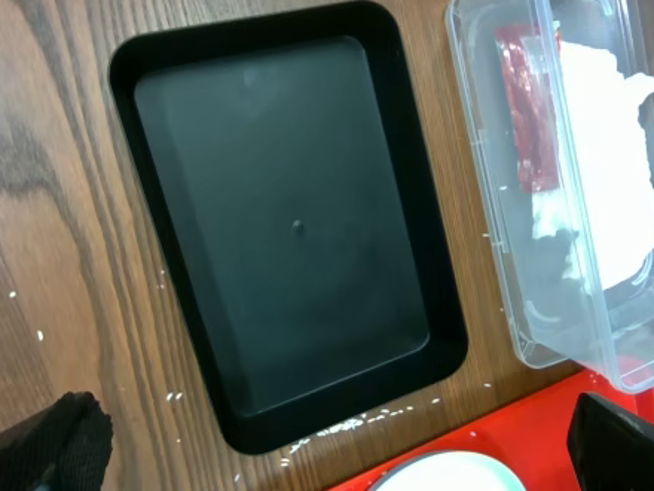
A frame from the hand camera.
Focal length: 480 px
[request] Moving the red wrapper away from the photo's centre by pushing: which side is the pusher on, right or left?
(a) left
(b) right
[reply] a
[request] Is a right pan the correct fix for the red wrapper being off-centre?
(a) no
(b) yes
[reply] b
